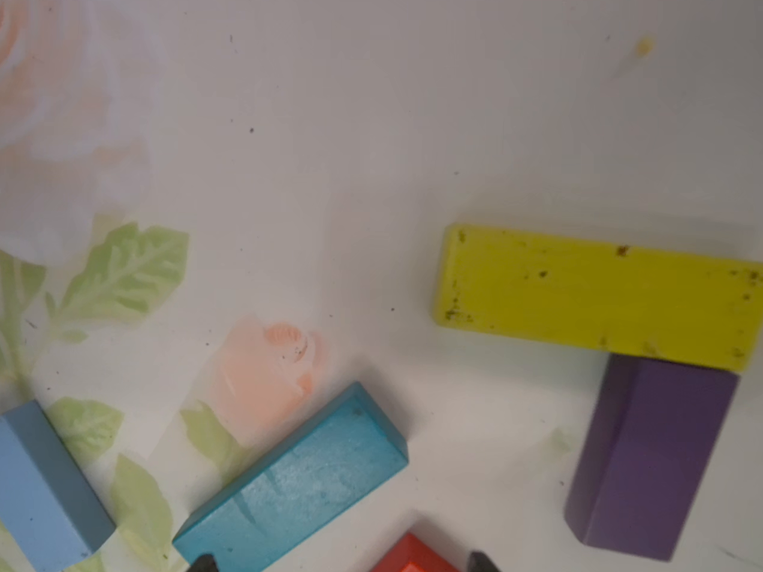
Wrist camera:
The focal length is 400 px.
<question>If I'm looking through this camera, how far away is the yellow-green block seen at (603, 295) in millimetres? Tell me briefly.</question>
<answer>The depth is 117 mm.</answer>
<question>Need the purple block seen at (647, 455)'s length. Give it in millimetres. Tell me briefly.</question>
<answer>close to 61 mm</answer>
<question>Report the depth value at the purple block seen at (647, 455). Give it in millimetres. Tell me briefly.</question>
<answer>Its depth is about 126 mm.</answer>
